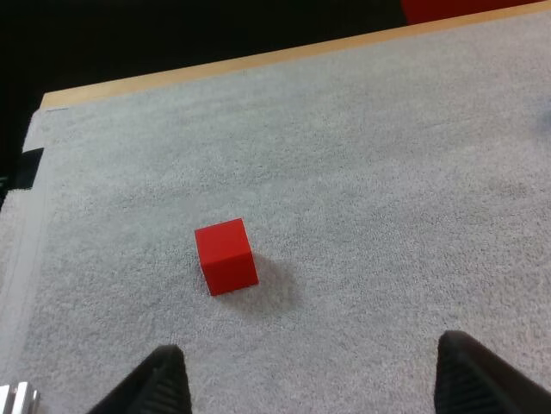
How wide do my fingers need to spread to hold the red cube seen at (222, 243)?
3.7 cm
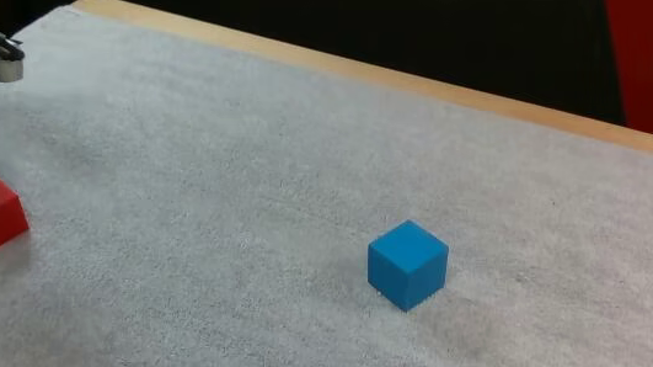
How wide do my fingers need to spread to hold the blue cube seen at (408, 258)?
5.7 cm
